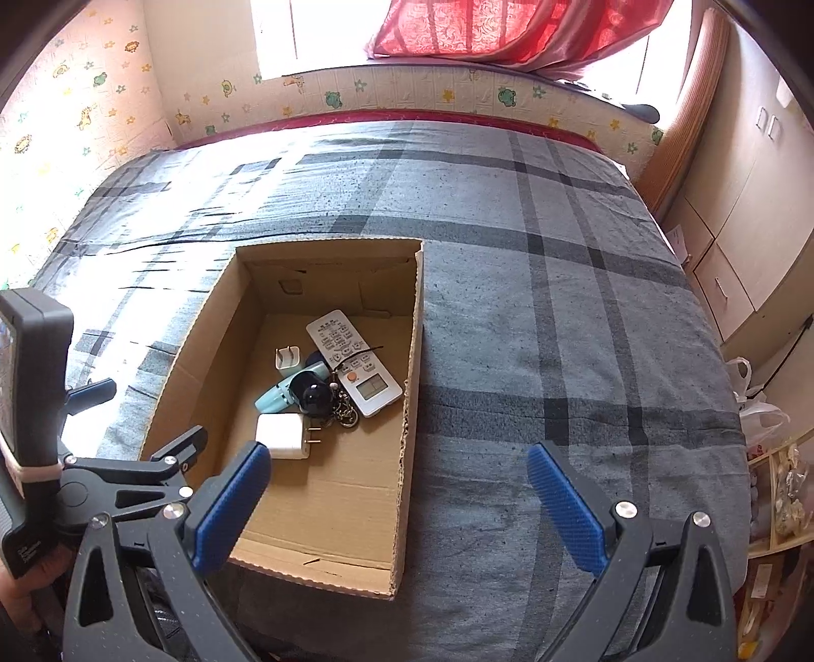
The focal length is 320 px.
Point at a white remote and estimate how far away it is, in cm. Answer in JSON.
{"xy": [371, 387], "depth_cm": 31.3}
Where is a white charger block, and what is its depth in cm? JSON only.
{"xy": [284, 433], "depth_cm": 27.7}
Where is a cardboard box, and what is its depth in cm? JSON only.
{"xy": [329, 520], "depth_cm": 25.7}
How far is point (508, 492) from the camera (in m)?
0.26
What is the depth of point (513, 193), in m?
0.54
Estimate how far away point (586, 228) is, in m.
0.48
